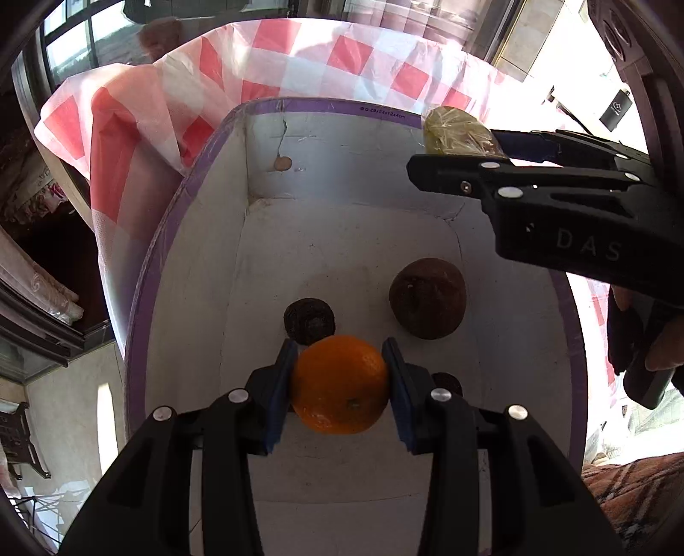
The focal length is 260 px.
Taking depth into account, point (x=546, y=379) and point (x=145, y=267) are 26.7 cm apart.
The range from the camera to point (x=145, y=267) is 9.7 cm.
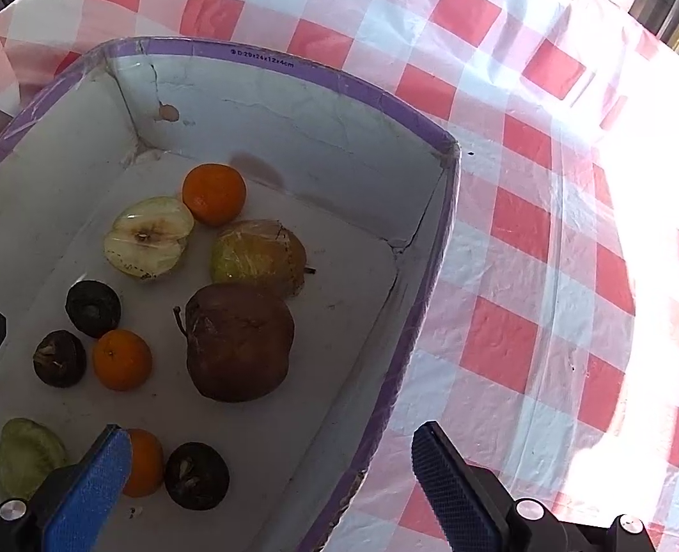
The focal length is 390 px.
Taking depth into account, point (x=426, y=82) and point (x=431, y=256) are 28.7 cm apart.
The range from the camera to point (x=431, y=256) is 16.0 cm.
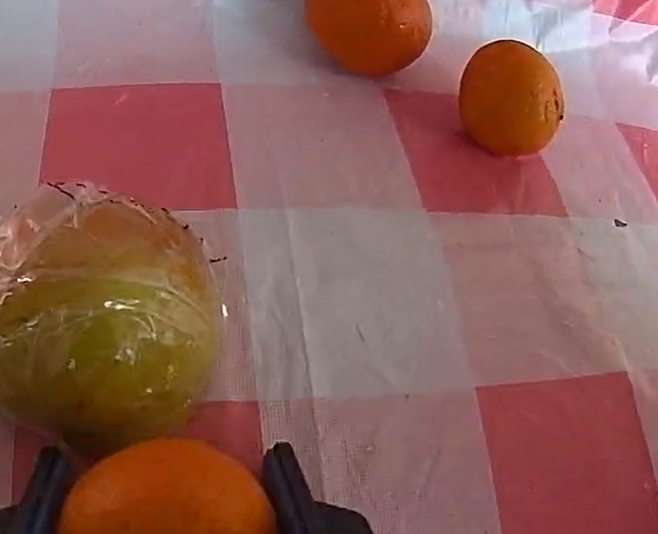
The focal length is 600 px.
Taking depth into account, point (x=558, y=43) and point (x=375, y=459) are 20.6 cm apart.
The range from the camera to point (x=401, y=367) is 15.0 cm.
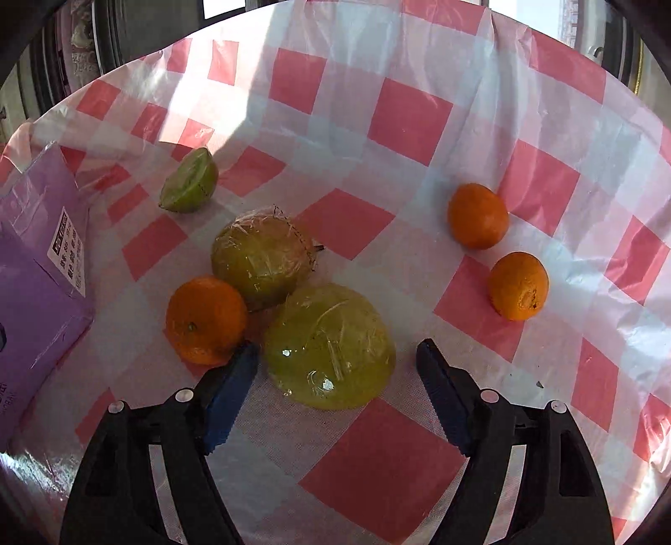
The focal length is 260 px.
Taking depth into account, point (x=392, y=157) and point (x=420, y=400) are 17.1 cm apart.
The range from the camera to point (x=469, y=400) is 7.1 cm.
